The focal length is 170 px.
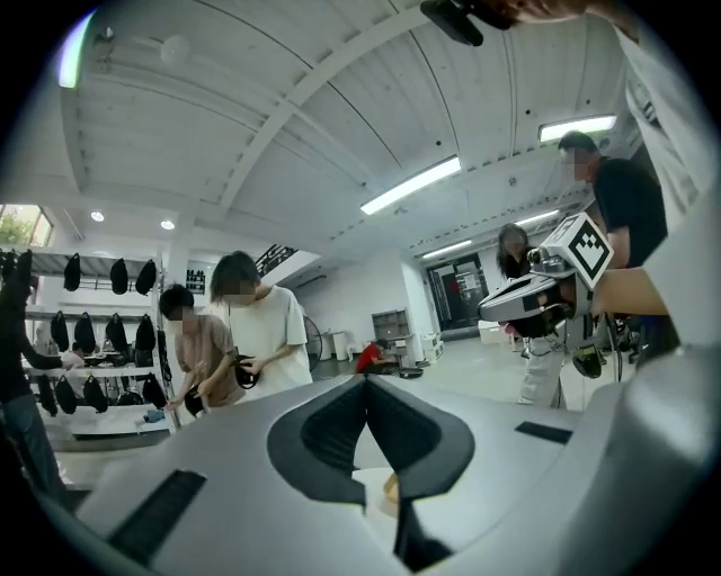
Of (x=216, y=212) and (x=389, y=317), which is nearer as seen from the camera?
(x=216, y=212)

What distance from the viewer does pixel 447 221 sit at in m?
3.31

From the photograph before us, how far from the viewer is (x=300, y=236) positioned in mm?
2846

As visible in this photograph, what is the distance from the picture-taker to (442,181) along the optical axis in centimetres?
213.4

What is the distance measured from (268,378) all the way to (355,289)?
3.71m

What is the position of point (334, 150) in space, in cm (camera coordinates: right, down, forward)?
(-31.7, -144.4, 145.4)

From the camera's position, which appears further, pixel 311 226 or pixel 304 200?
pixel 311 226

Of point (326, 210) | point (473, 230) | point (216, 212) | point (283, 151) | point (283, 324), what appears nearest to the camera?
point (283, 324)

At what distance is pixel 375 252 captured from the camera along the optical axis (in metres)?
4.29

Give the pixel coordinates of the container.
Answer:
(392, 485)

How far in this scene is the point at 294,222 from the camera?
8.376ft

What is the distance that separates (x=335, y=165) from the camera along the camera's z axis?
166.4 cm

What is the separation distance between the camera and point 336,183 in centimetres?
195.0

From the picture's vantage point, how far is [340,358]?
429.6 centimetres

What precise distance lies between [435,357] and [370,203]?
3.48m

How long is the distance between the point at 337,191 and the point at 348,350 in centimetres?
354.1

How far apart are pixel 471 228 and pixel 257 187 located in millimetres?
4488

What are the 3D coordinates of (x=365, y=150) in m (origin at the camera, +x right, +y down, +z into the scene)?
(0.009, -1.497, 1.522)
